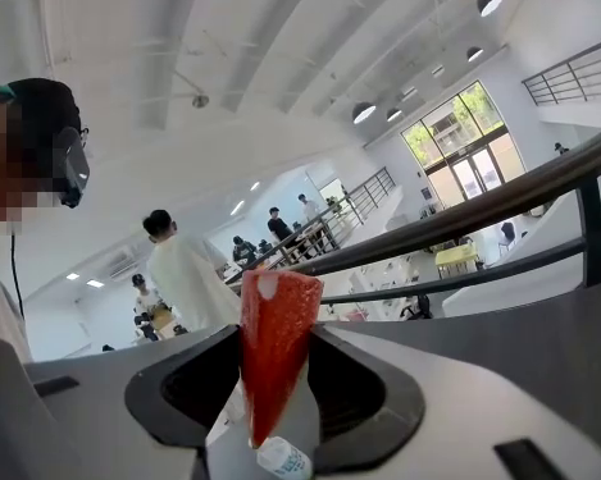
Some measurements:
Do you think the surface at (255, 67) or the surface at (313, 128) is closer to the camera? Answer in a sentence.
=> Of the surface at (255, 67) and the surface at (313, 128), nearest the camera position is the surface at (255, 67).
Quick sanity check: the surface at (324, 76) more than 6 m out from the camera? (yes/no)
=> No.
How far apart, point to point, are the surface at (324, 76) and the surface at (255, 67)? Answer in a sentence.
=> The distance from the surface at (324, 76) to the surface at (255, 67) is 1.24 m.
